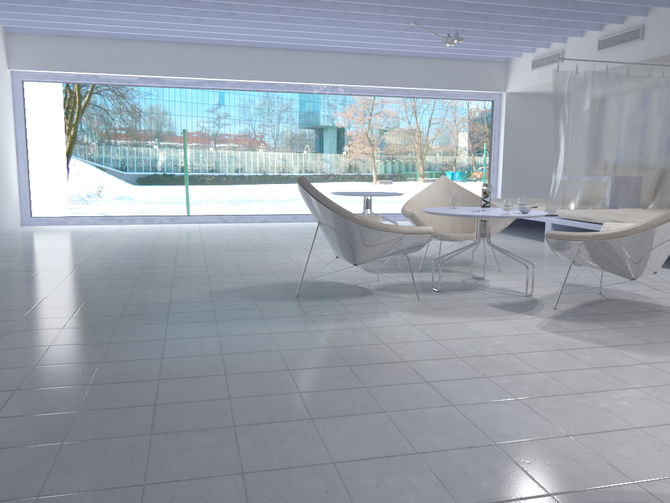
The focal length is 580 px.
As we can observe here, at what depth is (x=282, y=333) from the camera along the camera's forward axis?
2870mm

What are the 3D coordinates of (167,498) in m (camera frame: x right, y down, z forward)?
(-0.41, 0.61, 1.43)

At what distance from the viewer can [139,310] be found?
3282mm

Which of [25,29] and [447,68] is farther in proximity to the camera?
[447,68]

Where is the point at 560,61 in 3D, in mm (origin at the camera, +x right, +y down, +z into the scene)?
(2971, -2505, 7647)

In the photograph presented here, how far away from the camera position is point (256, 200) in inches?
397

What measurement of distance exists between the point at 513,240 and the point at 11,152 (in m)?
6.33

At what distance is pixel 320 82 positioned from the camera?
830cm

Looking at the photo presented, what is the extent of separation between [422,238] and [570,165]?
11.8ft

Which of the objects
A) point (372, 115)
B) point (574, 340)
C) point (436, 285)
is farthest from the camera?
point (372, 115)

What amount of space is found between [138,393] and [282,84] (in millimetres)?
6876

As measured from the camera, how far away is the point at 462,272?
4.59m

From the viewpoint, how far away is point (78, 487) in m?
1.48

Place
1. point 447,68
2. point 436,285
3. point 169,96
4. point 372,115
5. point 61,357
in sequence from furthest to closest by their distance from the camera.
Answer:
point 372,115
point 169,96
point 447,68
point 436,285
point 61,357

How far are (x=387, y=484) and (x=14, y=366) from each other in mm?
1674

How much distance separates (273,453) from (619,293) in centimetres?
305

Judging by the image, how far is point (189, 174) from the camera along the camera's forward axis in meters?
9.76

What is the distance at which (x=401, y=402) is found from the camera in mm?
2035

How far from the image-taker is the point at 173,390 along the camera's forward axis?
2119 millimetres

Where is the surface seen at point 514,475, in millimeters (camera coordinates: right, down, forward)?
(482, 600, 1557)

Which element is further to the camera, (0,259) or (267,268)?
(0,259)

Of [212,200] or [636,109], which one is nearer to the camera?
[636,109]

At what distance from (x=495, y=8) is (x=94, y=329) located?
530cm
